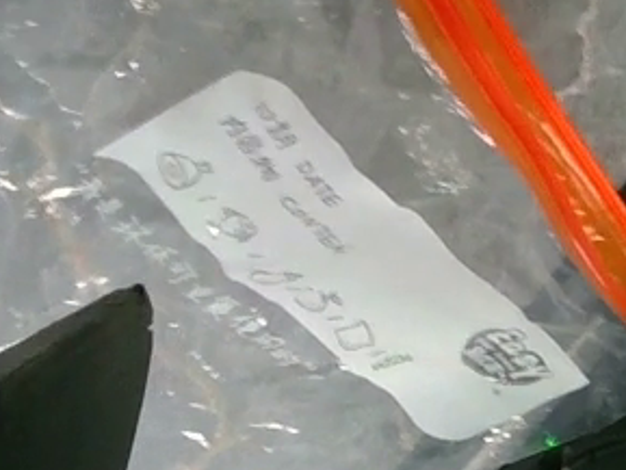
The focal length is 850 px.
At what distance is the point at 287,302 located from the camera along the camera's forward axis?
24.9 centimetres

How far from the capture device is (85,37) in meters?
0.203

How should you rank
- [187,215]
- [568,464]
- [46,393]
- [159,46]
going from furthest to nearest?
[568,464], [187,215], [159,46], [46,393]

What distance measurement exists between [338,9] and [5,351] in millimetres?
109

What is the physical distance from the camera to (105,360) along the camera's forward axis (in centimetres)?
12.9

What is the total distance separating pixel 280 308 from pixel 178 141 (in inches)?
2.38

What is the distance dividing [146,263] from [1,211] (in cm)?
4.1

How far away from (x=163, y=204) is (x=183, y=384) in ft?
0.232

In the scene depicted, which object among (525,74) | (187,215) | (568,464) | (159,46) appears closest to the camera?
(525,74)

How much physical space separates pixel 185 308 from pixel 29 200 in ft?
0.173

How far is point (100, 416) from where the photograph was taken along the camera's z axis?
0.129 meters

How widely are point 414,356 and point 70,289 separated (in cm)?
10.3

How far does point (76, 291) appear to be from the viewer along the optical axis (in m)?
0.255

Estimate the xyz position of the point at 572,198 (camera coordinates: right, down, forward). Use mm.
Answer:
(58, -8, 186)

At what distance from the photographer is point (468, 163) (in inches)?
8.33

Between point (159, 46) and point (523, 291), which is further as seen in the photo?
point (523, 291)

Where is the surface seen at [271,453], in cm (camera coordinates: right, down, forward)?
(-1.3, 7.4, 29.4)

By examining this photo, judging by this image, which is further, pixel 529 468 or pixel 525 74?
pixel 529 468

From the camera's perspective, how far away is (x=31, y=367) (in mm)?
107

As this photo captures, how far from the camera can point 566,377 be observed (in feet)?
0.834

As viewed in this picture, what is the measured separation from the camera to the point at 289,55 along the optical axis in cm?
19.9

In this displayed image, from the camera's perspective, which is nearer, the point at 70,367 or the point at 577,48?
the point at 70,367

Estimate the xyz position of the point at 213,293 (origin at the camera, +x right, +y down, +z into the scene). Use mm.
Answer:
(-28, 17, 249)
